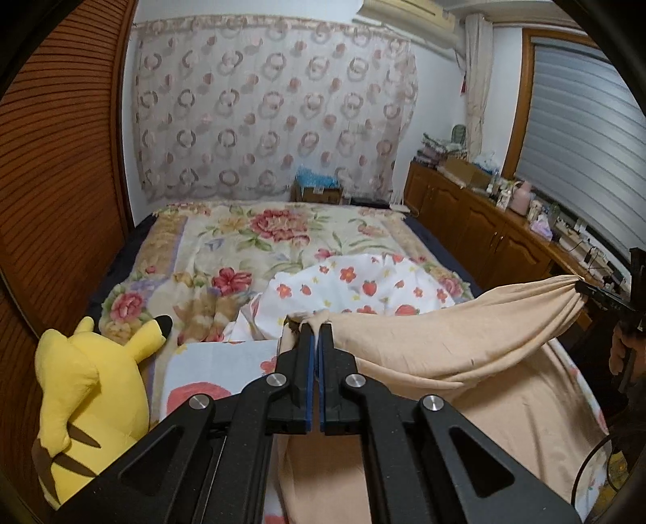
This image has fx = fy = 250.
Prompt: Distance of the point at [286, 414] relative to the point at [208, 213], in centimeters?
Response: 116 cm.

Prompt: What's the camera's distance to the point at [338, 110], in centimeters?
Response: 160 cm.

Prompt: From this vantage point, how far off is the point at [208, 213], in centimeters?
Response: 107 cm.

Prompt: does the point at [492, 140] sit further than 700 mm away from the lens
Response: Yes.

